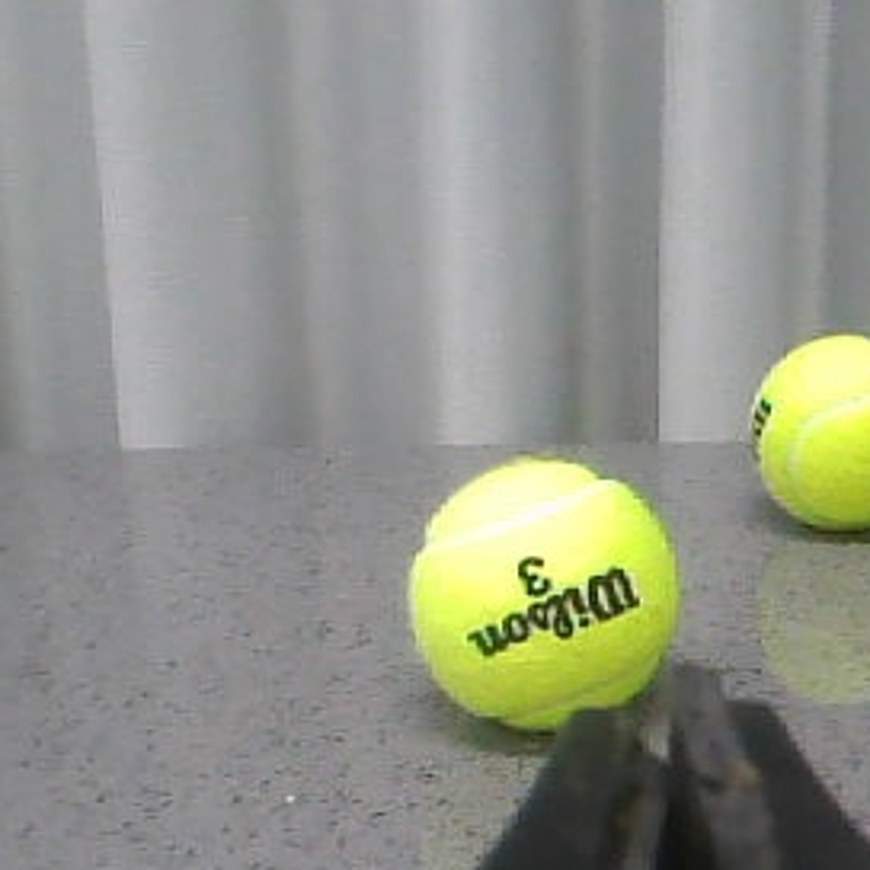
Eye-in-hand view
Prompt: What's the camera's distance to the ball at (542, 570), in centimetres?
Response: 37.2

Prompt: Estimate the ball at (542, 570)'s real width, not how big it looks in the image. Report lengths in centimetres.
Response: 6.6

